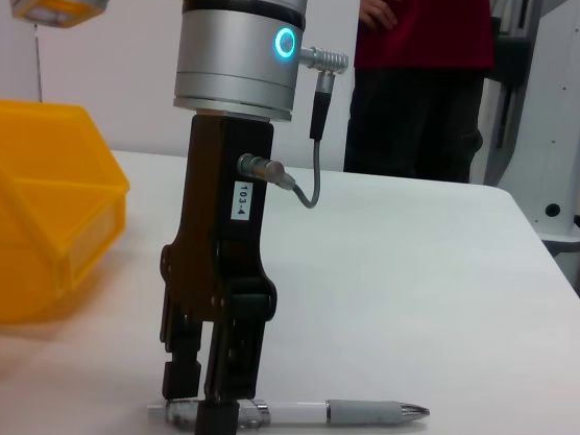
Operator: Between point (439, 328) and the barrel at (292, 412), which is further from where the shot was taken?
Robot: point (439, 328)
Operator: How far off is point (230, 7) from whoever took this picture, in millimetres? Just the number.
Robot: 263
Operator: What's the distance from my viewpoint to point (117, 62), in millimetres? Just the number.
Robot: 801
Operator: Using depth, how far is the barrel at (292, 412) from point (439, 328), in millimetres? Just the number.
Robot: 154
